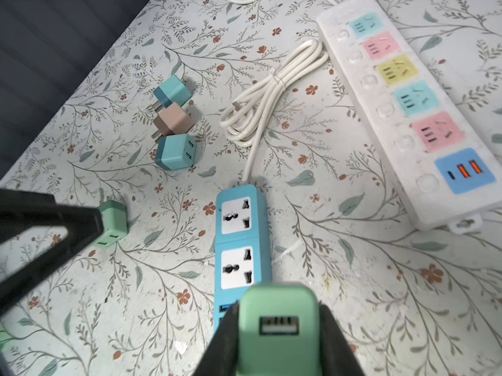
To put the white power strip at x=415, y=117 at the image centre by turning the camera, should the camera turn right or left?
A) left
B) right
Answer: B
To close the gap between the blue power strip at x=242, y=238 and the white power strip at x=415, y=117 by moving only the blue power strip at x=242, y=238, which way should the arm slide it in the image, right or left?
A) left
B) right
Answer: B
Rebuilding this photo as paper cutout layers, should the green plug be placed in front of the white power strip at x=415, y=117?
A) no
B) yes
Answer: B
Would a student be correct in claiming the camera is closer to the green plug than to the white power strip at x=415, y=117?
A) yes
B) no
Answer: A
